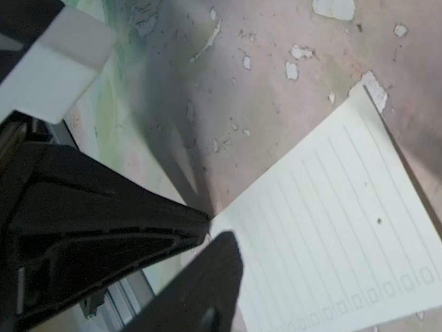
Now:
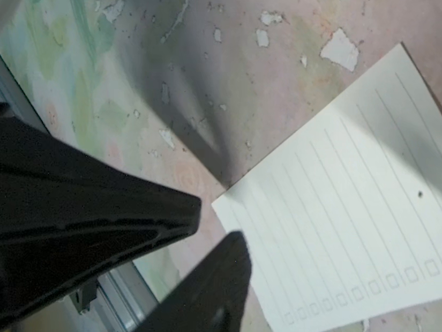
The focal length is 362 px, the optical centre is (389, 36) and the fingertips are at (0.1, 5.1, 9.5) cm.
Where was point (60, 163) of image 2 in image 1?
[104, 181]
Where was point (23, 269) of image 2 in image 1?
[68, 268]
